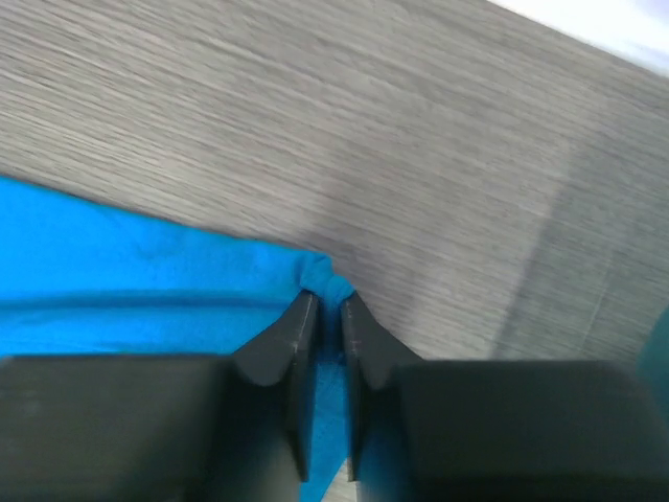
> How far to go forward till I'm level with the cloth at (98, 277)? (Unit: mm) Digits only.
7
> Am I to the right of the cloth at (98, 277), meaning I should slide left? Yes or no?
Yes
